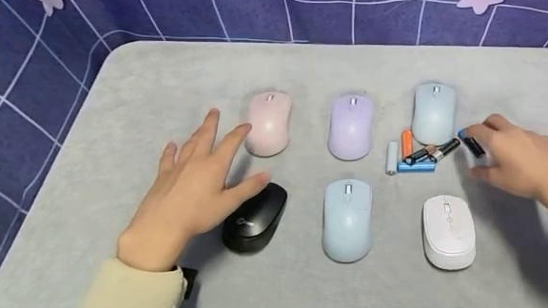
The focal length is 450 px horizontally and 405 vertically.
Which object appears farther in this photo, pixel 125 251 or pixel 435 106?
pixel 435 106

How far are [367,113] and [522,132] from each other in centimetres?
21.8

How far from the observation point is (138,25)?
78.0 cm

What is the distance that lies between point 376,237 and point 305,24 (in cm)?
37.4

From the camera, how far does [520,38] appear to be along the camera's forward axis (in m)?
0.631

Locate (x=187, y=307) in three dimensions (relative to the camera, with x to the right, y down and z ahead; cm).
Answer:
(-8.9, 18.5, 54.9)

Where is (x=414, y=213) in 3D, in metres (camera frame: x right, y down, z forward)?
(0.170, 0.082, 0.543)

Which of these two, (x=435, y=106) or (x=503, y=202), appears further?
(x=435, y=106)

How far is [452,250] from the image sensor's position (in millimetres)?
494

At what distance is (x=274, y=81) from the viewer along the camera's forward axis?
700 millimetres

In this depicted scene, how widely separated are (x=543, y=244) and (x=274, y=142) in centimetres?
37.0

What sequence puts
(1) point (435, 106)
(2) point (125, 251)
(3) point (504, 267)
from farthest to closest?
(1) point (435, 106), (3) point (504, 267), (2) point (125, 251)

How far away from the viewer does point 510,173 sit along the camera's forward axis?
425mm

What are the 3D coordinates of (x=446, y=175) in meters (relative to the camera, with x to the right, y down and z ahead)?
(0.220, 0.033, 0.560)

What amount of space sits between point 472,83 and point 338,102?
0.208 m

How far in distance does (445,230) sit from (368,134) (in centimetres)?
17.6

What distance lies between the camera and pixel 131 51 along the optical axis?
0.780m

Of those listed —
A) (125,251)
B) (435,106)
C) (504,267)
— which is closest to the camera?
(125,251)

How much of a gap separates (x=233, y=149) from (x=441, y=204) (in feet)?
0.826

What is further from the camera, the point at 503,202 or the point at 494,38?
the point at 494,38

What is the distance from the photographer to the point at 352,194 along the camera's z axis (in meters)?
0.546

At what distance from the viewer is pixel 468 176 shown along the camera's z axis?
0.557 meters

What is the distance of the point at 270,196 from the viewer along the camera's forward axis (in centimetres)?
58.4
